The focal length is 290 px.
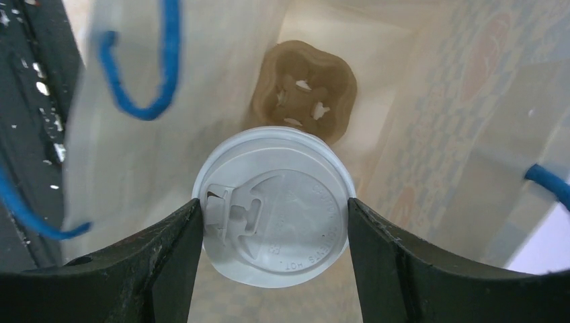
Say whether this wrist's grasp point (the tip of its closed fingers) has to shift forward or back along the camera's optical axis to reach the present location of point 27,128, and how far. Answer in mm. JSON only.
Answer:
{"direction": "forward", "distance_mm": 118}

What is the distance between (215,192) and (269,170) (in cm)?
2.7

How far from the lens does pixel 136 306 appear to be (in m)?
0.074

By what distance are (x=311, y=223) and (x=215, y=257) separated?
5.0 cm

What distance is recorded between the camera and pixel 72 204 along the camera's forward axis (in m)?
0.299

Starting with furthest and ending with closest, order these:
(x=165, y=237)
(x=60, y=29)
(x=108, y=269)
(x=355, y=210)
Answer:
(x=60, y=29) > (x=355, y=210) > (x=165, y=237) > (x=108, y=269)

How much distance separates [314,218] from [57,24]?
0.976 feet

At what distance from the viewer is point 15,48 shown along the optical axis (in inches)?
9.89

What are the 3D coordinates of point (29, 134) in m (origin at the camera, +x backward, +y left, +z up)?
(-0.268, 0.239, 0.027)

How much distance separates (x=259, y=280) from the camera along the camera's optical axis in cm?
15.0

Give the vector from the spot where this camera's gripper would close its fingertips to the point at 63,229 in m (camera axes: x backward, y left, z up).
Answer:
(-0.150, 0.227, -0.048)

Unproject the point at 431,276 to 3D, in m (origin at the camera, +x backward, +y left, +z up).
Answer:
(-0.064, -0.033, -0.025)

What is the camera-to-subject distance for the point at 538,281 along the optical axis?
42mm

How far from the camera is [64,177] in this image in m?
0.290

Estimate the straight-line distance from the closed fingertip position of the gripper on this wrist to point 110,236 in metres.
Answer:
0.270

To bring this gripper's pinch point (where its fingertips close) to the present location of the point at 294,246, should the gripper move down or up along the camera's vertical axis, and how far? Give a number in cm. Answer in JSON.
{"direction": "down", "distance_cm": 2.1}

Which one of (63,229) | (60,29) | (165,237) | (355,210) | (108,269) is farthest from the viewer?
(63,229)

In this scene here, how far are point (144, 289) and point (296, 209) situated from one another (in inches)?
3.07

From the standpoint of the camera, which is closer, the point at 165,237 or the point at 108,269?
the point at 108,269

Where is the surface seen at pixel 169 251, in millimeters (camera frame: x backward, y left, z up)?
(-95, 38, -29)

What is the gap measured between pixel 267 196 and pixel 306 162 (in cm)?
2.5

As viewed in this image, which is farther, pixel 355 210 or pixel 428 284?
pixel 355 210

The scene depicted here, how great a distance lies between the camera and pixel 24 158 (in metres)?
0.270

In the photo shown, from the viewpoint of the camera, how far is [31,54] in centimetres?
25.8

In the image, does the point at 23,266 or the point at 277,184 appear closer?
the point at 277,184

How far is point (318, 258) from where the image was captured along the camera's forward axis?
0.147 metres

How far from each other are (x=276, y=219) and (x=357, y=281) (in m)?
0.046
